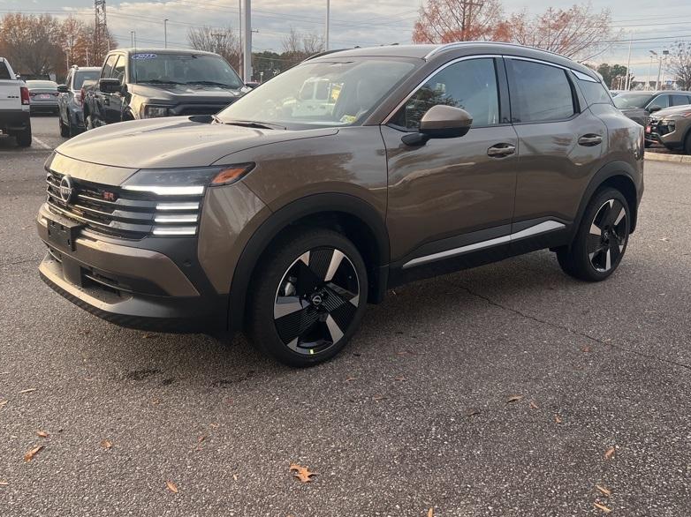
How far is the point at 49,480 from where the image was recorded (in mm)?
2533

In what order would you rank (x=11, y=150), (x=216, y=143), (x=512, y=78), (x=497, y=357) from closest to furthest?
(x=216, y=143)
(x=497, y=357)
(x=512, y=78)
(x=11, y=150)

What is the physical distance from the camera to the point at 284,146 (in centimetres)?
329

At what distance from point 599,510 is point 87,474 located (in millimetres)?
1985

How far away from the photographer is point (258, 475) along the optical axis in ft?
8.61

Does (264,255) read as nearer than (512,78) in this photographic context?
Yes

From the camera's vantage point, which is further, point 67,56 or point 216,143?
point 67,56

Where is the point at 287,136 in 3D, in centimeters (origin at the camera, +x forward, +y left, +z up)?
(339, 31, 64)

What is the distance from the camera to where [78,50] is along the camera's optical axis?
74.6m

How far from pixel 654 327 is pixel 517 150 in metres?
1.48

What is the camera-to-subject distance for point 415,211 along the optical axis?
3.83 metres

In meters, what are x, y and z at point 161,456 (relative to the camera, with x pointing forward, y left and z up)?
(2.72, 0.77, -0.83)

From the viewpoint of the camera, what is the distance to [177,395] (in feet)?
10.6

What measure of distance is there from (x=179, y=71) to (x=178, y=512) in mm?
8877

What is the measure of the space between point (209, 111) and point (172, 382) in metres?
6.68

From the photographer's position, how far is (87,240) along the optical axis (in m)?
3.22

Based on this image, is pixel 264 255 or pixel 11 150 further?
pixel 11 150

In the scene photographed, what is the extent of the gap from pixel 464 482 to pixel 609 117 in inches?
143

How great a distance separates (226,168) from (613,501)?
215cm

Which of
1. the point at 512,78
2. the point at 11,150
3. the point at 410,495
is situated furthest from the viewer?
the point at 11,150

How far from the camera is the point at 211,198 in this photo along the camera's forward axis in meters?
3.01

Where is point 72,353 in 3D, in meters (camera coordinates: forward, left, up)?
(3.64, 1.55, -0.54)

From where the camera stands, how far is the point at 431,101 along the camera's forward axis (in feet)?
13.0
